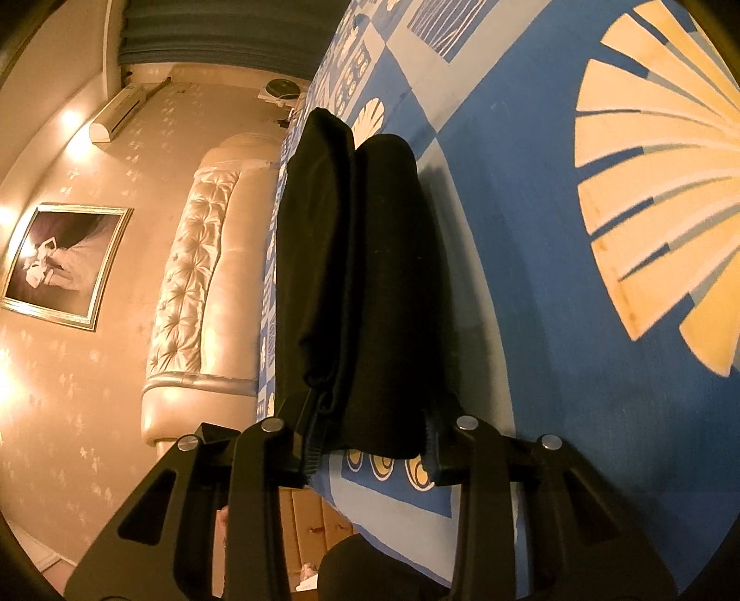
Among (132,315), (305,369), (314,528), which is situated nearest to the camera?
(305,369)

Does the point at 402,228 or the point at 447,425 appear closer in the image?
the point at 447,425

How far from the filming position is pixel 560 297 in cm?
7.0

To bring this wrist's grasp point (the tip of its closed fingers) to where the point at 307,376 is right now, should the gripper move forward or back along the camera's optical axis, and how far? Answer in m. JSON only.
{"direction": "back", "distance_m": 0.029}

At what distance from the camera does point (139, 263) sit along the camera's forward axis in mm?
1287

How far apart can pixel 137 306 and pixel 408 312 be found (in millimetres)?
1725

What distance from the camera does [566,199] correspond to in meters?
0.07

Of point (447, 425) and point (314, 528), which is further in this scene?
point (314, 528)

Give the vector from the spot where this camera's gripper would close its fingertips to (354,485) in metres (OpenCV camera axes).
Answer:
(-0.012, 0.104, 0.053)

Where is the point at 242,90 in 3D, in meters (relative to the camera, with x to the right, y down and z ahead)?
(-1.265, -2.087, 2.055)

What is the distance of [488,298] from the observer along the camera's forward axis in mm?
97

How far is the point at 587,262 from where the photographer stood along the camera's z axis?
6.1cm

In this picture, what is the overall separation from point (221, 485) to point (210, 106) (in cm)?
296.2

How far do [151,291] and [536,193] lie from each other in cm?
175.5

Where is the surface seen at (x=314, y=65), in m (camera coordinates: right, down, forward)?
(-0.533, -2.277, 2.032)

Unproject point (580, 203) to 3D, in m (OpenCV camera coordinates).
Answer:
(0.062, -0.028, 0.063)

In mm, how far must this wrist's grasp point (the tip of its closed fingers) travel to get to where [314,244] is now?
69

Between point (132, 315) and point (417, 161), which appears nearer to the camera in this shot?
point (417, 161)

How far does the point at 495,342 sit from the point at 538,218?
0.146 ft

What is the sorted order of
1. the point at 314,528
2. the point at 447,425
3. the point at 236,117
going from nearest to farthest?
the point at 447,425
the point at 314,528
the point at 236,117

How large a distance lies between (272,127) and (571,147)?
2.15 meters

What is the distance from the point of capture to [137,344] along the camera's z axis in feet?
3.75

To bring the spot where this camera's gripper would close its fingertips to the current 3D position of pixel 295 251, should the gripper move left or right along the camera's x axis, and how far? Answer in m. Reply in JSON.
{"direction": "left", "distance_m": 0.044}

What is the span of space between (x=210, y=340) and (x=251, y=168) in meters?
1.02

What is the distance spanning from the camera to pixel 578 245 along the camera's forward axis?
0.06m

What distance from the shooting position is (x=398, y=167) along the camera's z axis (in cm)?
12.0

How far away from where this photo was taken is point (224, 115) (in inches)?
73.02
